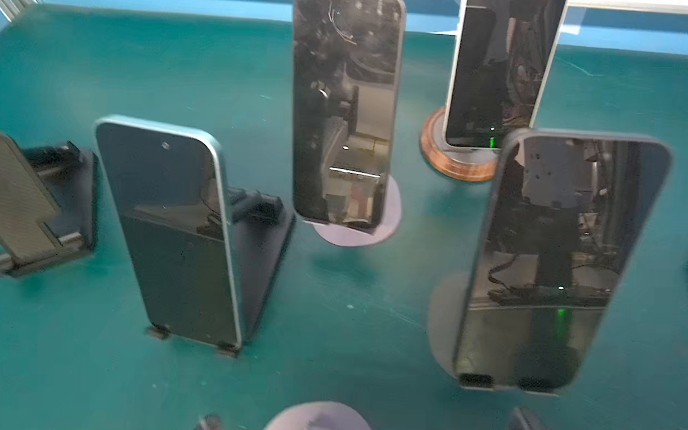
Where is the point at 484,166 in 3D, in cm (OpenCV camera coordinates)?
(13.1, -4.2, 34.1)

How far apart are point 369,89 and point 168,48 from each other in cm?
35.6

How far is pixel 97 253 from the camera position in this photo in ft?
1.079

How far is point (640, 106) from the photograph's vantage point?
0.382m

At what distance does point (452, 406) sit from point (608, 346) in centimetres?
12.3

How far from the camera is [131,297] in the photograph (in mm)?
305

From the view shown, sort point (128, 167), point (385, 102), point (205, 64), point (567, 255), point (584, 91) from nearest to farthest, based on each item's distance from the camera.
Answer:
point (567, 255) < point (128, 167) < point (385, 102) < point (584, 91) < point (205, 64)

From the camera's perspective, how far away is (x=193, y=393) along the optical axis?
0.264m

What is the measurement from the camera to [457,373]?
0.718 ft

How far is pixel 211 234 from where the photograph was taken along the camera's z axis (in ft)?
0.691

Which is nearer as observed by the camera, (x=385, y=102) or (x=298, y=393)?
(x=385, y=102)

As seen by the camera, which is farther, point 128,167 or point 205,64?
point 205,64

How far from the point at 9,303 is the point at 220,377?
0.625 ft

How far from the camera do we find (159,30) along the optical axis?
498 millimetres

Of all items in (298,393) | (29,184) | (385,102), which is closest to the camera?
(385,102)

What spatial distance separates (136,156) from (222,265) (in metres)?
0.071

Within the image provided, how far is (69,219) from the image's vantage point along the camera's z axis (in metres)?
0.338

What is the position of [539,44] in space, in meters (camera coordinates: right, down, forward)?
(0.141, -0.114, 0.262)

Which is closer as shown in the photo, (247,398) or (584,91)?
(247,398)

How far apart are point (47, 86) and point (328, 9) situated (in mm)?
405

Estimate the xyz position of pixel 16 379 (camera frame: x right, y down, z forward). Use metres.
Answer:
(-0.238, 0.112, 0.278)

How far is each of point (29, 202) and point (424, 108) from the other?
357mm

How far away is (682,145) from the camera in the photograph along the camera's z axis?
0.351m
